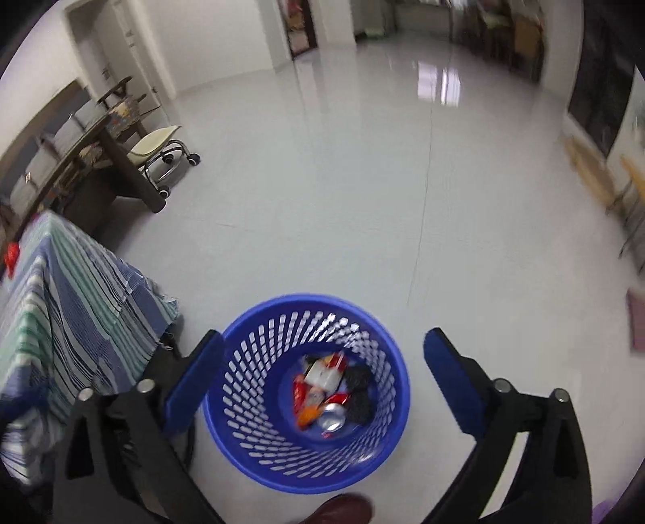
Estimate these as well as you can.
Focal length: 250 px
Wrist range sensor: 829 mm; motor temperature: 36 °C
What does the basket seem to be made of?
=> The basket seems to be made of plastic.
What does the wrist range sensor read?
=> The wrist range sensor reads 829 mm.
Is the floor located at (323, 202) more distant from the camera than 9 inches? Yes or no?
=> Yes
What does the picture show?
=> A robot gripper is held above a round container of small items on a shiny pale floor, with tables and chairs around the room.
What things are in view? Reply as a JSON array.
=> ["blue basket", "small assorted items", "gripper jaws", "striped cloth", "table", "chairs", "floor", "doorway"]
